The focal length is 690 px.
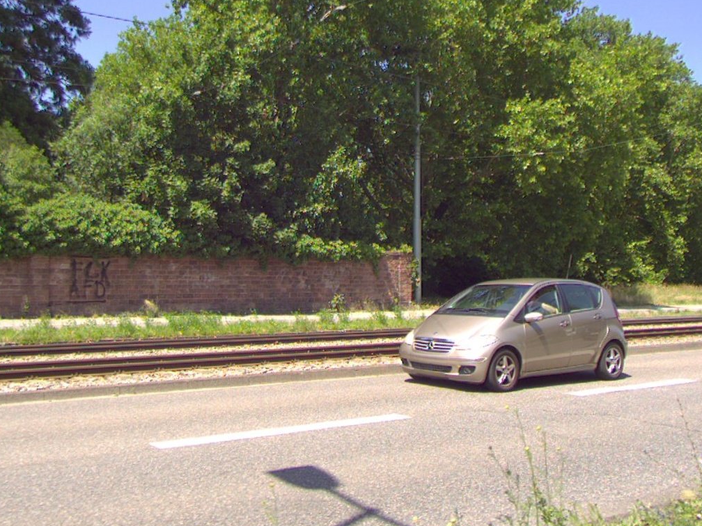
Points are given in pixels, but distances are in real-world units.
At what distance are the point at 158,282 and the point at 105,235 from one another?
260 cm

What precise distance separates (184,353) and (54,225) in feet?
37.9

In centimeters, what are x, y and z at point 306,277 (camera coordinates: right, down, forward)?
(-175, 55, 2638)

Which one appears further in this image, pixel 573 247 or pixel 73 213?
pixel 573 247

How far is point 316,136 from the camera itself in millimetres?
26975

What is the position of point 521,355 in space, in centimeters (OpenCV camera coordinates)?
(241, 129, 1029)

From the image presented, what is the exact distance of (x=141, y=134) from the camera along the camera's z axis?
23.9 metres

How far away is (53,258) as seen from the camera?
2072cm

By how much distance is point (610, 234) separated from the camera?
53982 mm

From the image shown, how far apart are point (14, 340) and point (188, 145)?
12.3 meters

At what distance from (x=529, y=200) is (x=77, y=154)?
71.7 feet

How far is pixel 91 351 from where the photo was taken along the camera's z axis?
11.4 m

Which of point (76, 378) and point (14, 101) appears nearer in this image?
point (76, 378)

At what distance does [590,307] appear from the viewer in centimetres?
1137

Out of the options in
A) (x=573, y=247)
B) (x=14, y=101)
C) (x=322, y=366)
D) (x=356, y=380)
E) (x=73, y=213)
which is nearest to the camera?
(x=356, y=380)

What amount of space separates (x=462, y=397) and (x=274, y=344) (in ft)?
19.6

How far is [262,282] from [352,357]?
45.1 ft

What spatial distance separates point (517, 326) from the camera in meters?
10.5

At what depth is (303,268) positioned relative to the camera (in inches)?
1033

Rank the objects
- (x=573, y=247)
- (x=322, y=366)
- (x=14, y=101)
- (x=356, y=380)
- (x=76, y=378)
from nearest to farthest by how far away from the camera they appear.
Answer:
(x=76, y=378), (x=356, y=380), (x=322, y=366), (x=14, y=101), (x=573, y=247)

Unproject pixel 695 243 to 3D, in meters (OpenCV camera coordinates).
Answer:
(27.33, -1.51, 59.06)

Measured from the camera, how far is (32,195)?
20607 millimetres

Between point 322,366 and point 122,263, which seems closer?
point 322,366
